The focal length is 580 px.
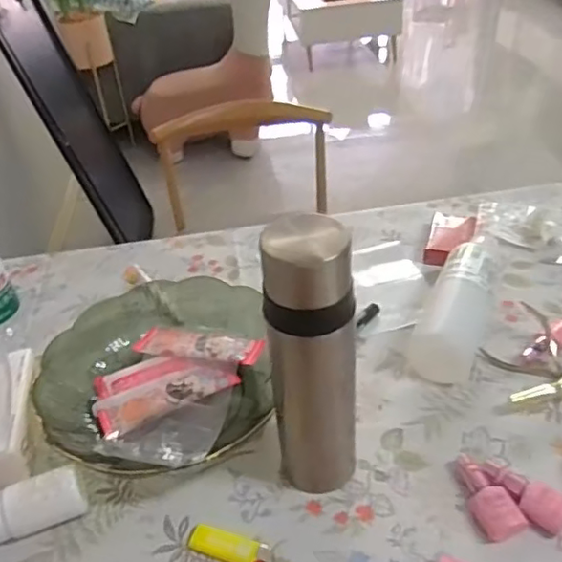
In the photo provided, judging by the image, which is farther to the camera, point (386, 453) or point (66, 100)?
point (66, 100)

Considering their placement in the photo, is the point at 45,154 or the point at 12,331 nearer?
the point at 12,331

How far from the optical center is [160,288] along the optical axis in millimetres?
645

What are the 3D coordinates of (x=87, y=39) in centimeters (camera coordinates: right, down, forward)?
(-79.1, -98.6, 238.2)

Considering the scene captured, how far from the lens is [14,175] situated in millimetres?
1779

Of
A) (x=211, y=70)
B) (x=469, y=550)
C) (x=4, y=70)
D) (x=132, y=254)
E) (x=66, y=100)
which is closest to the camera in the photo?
(x=469, y=550)

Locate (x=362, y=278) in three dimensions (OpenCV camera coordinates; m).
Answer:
(0.101, -0.003, 0.720)

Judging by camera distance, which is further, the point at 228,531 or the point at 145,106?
the point at 145,106

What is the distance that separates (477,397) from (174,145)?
2.337 meters

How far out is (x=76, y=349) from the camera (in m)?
0.623

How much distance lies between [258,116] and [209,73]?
1.369 metres

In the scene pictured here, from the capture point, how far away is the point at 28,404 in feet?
1.707

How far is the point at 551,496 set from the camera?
1.504ft

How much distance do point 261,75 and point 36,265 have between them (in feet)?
6.531

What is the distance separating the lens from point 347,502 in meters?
0.483

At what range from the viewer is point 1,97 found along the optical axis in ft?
5.383

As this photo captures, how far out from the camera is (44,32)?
1775 millimetres

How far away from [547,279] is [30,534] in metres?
0.593

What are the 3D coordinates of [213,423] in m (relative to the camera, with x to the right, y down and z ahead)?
(-0.063, 0.133, 0.543)

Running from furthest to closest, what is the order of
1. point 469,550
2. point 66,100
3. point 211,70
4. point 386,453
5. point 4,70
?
point 211,70, point 66,100, point 4,70, point 386,453, point 469,550

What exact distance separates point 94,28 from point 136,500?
2.346 metres

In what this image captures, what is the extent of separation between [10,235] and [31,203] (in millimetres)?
133

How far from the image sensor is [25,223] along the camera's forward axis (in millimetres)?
1916
